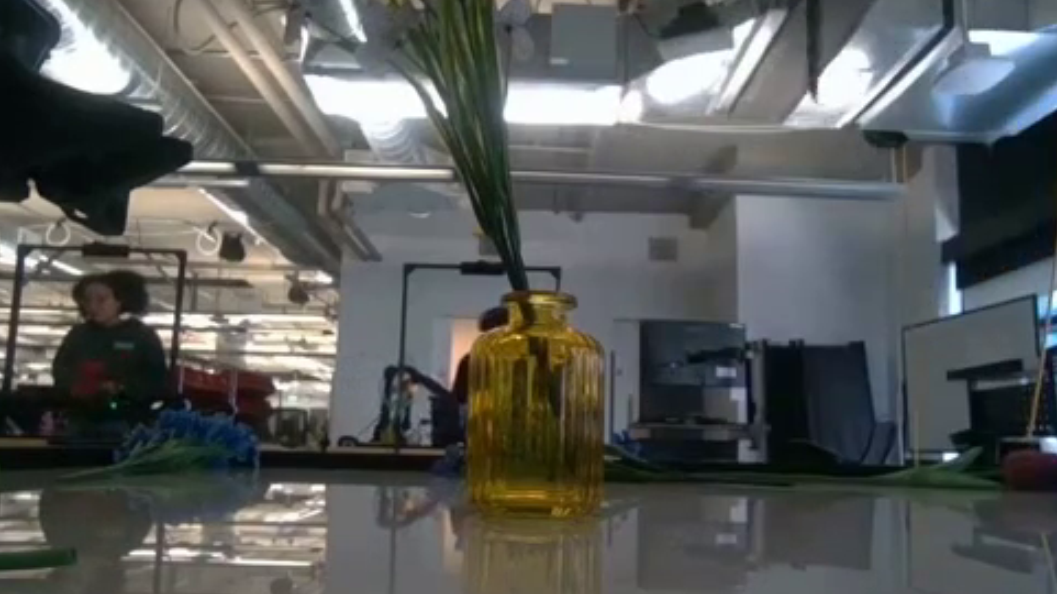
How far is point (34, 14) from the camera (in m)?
0.388
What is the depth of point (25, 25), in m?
0.386
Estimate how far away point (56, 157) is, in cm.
35.0
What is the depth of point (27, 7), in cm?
38.3
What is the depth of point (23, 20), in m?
0.384
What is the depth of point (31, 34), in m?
0.392
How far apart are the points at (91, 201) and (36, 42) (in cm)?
9.2
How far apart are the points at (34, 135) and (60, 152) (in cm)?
1.2
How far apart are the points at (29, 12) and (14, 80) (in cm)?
7.5
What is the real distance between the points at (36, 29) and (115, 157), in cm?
8.4
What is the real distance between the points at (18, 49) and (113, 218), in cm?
10.5
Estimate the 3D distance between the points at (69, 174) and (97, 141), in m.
0.064
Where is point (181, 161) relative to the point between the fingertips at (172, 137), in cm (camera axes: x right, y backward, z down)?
-0.2, -1.4, 0.9
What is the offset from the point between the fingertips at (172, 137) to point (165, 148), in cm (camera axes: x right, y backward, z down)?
-1.1, -1.4, 0.2
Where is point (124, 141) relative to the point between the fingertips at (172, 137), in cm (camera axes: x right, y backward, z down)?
-1.5, 1.8, 0.8
